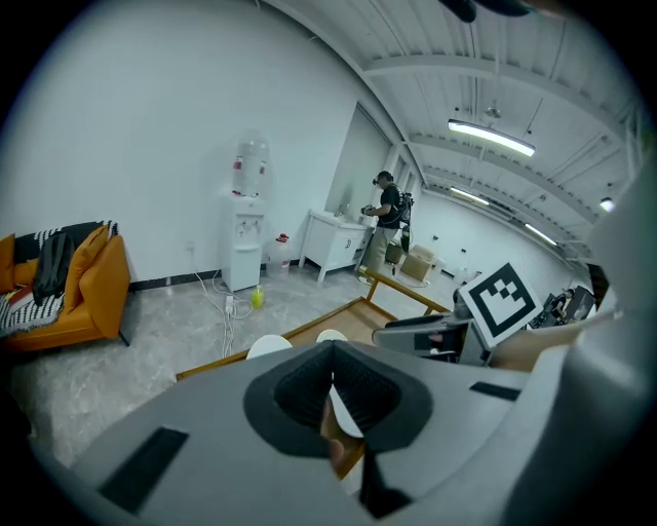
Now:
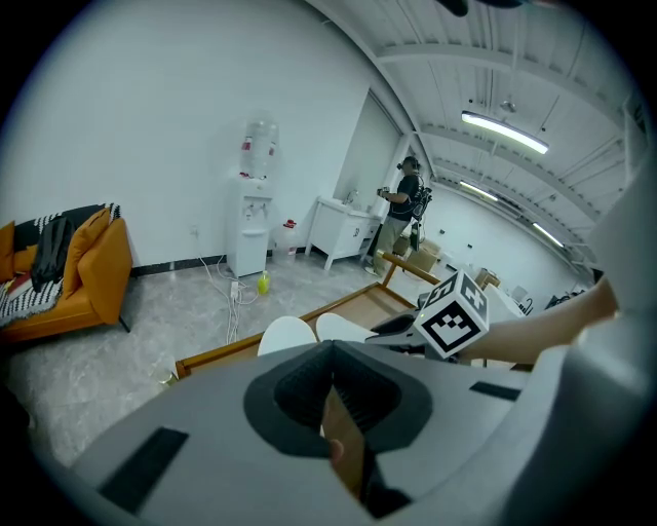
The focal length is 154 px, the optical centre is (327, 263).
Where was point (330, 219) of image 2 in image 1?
[321, 232]
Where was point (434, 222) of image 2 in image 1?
[427, 229]
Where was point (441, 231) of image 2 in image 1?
[435, 237]
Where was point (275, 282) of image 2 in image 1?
[269, 295]
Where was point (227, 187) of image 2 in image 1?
[220, 204]
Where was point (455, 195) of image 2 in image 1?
[446, 201]
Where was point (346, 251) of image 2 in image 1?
[339, 262]
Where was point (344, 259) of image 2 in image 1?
[337, 270]
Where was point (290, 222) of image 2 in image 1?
[282, 236]
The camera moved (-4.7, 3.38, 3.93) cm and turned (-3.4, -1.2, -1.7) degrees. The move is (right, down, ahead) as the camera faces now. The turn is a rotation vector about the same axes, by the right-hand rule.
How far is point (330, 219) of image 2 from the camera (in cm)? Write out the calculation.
In image 1: (321, 232)
Lens distortion: small
Without the rotation = (321, 232) rotated by (3.4, 1.2, 1.7) degrees = (325, 222)
Shift in x = 325 - 330 = -5 px, too small to triangulate
Depth: about 177.8 cm
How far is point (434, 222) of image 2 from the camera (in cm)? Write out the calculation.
In image 1: (427, 229)
Lens distortion: too large to triangulate
Depth: about 458.3 cm
